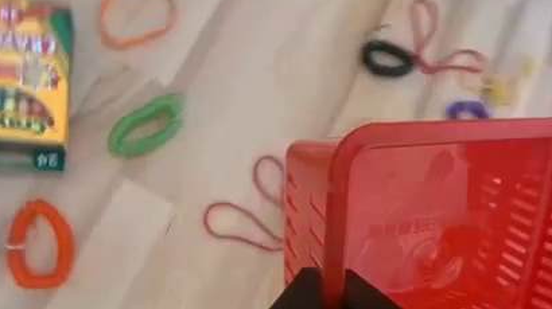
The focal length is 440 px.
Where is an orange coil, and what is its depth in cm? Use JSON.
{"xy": [30, 281], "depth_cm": 29.1}
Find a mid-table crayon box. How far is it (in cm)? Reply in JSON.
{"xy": [6, 31], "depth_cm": 27.9}
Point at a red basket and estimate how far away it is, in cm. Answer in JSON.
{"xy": [527, 226], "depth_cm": 19.7}
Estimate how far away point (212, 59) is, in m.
0.359
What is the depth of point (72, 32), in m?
0.297
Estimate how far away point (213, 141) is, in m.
0.353
